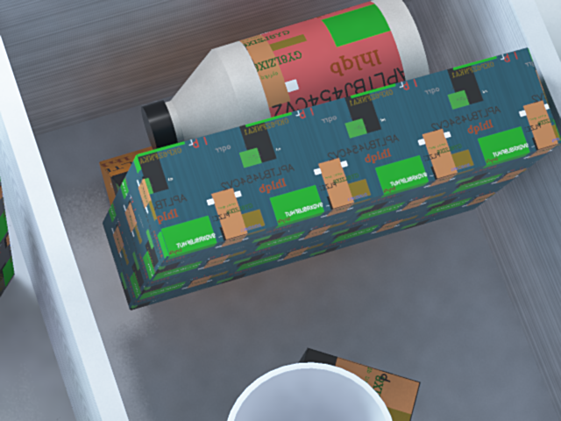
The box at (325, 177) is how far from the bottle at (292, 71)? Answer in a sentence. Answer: Between the bottle at (292, 71) and the box at (325, 177), the distance is 5.1 in.
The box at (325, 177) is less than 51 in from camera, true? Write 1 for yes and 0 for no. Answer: 1
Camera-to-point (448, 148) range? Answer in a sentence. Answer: In this image, the depth of point (448, 148) is roughly 40.6 in.
